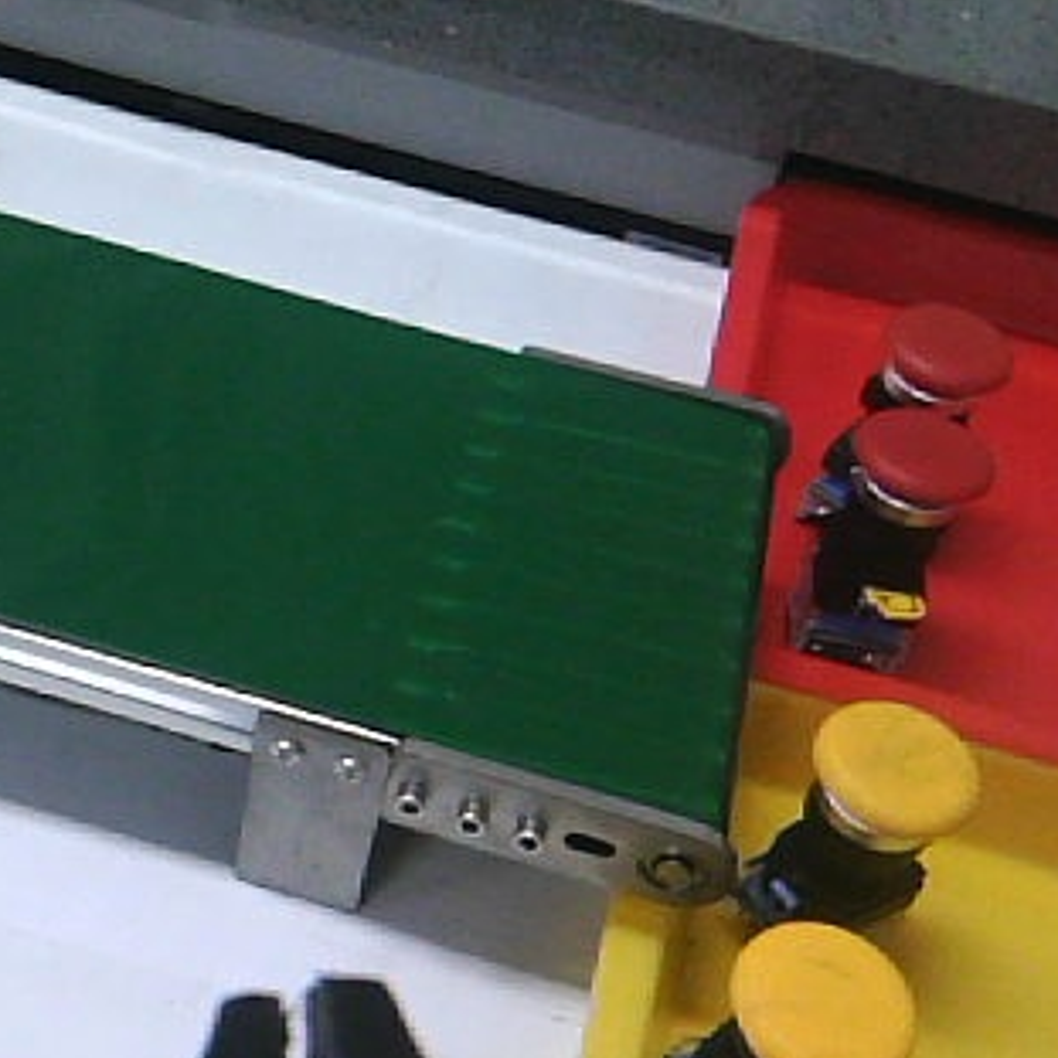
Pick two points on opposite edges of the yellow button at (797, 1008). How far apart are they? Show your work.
Real size ≈ 3.7 cm
Edges: (733, 1008), (913, 1008)
Size in pixels = 913 - 733 = 180 px
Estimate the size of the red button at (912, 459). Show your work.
Real size ≈ 3.6 cm
Edges: (855, 459), (991, 459)
Size in pixels = 991 - 855 = 136 px
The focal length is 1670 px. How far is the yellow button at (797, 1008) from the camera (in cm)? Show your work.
Distance = focal length · real size / size in pixels = 1670 · 3.7 / 180 = 34.3 cm
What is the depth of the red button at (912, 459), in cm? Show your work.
Distance = focal length · real size / size in pixels = 1670 · 3.6 / 136 = 44.2 cm
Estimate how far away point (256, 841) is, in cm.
42.3
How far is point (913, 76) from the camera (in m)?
0.558
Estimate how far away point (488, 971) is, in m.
0.429
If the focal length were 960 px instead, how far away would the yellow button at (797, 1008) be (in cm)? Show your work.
Distance = focal length · real size / size in pixels = 960 · 3.7 / 180 = 19.7 cm
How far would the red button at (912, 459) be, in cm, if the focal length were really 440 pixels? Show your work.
Distance = focal length · real size / size in pixels = 440 · 3.6 / 136 = 11.6 cm
